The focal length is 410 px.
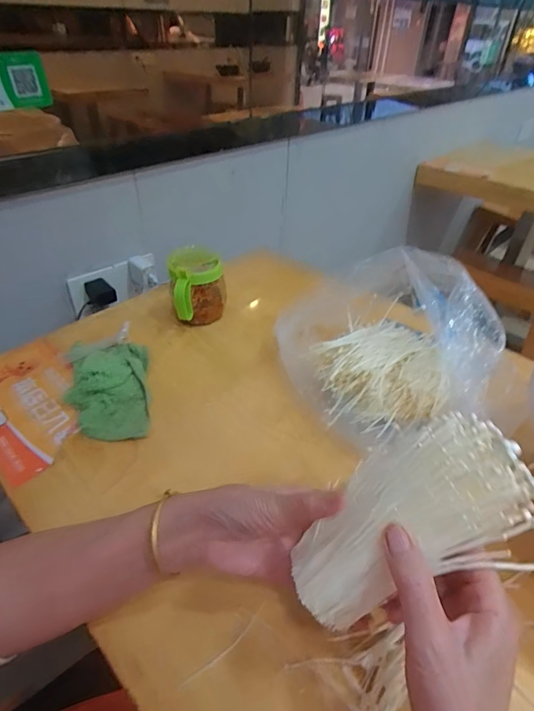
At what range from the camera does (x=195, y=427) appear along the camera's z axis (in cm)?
47.5

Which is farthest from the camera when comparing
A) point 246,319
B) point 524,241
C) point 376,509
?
point 524,241

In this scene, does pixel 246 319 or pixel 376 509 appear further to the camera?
pixel 246 319

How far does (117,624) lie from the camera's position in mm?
318

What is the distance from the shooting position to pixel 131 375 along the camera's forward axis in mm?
510

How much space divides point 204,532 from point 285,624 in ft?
0.35

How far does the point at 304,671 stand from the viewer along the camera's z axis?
29.4cm

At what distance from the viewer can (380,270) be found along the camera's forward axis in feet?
1.75

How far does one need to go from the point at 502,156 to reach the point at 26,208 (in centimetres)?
173.1

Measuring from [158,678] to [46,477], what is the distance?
0.22 metres

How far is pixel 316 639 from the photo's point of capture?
31.0cm

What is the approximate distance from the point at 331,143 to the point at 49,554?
1041 millimetres

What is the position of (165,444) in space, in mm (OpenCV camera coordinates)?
(-113, 98, 455)

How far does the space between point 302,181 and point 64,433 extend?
902 millimetres

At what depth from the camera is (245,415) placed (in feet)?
1.59

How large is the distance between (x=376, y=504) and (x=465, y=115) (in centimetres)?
179.9

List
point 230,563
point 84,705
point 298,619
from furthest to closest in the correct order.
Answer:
point 84,705 > point 298,619 > point 230,563

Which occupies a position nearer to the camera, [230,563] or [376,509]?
[376,509]

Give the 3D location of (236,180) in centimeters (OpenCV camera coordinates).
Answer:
(-7.0, -40.1, 93.7)

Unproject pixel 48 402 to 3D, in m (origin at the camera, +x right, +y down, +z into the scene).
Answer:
(-0.264, 0.057, 0.495)

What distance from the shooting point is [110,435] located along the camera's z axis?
0.46 metres

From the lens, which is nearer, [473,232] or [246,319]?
[246,319]

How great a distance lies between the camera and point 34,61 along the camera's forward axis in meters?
0.51
